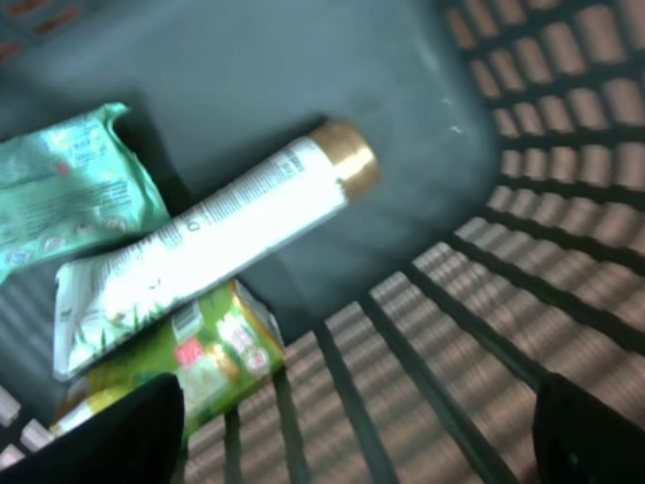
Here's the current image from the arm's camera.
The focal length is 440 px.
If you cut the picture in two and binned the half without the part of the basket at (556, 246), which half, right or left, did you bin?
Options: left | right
left
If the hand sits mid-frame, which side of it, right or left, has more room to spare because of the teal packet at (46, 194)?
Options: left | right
right
